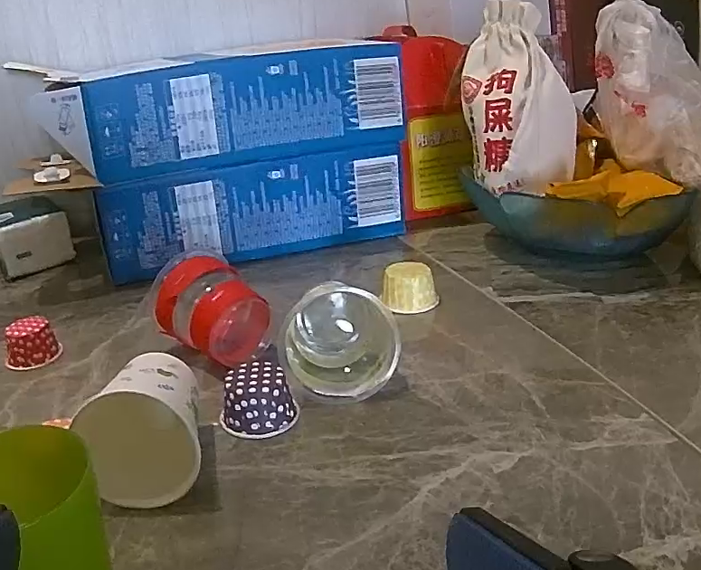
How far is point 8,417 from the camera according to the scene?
16.74 inches

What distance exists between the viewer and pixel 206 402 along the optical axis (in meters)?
0.436

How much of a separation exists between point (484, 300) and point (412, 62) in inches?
10.92

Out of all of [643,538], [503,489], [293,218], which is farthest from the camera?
[293,218]

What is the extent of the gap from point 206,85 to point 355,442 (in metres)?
0.372

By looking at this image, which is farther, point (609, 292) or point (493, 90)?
point (493, 90)

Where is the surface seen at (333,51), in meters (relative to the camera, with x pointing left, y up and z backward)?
(0.011, 0.227, -0.631)

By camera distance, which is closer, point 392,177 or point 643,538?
point 643,538

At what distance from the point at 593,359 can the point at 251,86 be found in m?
0.387

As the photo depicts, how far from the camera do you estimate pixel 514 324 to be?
512mm

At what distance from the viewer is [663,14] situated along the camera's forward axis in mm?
879

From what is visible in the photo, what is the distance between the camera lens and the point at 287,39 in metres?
0.877

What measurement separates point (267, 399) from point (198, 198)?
300 mm

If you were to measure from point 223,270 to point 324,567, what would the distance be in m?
0.248

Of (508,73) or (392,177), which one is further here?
(392,177)

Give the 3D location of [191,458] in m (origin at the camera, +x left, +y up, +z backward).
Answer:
(0.081, -0.089, -0.332)

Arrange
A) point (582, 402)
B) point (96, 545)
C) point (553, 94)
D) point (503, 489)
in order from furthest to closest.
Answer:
point (553, 94) > point (582, 402) > point (503, 489) > point (96, 545)

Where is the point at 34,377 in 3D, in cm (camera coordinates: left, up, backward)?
(24.4, -7.0, -48.0)

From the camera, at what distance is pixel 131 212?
0.616 m

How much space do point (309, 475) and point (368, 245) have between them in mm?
372

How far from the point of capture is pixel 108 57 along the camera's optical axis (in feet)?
2.607

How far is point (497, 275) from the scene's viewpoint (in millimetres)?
601

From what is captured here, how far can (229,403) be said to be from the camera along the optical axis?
0.397m
